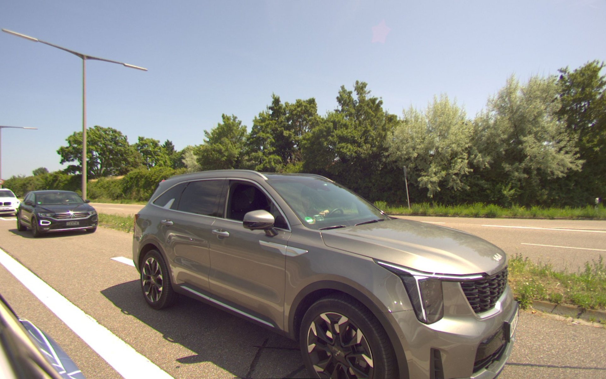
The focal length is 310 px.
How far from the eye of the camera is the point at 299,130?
35.5 m

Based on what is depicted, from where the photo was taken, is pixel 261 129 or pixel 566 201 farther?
pixel 261 129

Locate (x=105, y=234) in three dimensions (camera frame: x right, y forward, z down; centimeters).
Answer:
(-679, 1108, 158)

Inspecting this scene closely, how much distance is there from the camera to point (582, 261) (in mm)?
6388

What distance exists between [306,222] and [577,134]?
2455cm

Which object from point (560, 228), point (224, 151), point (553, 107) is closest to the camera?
point (560, 228)

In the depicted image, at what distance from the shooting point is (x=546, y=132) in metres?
20.9

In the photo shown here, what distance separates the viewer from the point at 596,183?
2016 centimetres

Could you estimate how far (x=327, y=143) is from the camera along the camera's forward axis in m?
23.4

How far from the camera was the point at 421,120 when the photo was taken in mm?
21090

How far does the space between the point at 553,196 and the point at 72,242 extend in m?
25.3

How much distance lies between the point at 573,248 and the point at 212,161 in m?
26.7

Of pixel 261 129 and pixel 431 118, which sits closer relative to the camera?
pixel 431 118

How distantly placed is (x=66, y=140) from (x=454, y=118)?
61.1 metres

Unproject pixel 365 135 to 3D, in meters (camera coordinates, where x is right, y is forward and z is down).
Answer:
(5.68, 26.81, -4.38)

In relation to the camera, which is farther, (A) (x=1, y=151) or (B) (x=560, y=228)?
(A) (x=1, y=151)

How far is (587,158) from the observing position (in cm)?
2044

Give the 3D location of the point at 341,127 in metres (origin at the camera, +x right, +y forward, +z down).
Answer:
(3.26, 23.70, -4.48)

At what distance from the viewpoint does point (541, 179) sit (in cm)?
2126

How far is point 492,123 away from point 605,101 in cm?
618

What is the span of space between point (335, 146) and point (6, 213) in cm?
2122

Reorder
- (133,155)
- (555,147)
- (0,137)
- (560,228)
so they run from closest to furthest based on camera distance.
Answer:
(560,228), (555,147), (0,137), (133,155)

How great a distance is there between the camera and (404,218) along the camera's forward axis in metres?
3.06
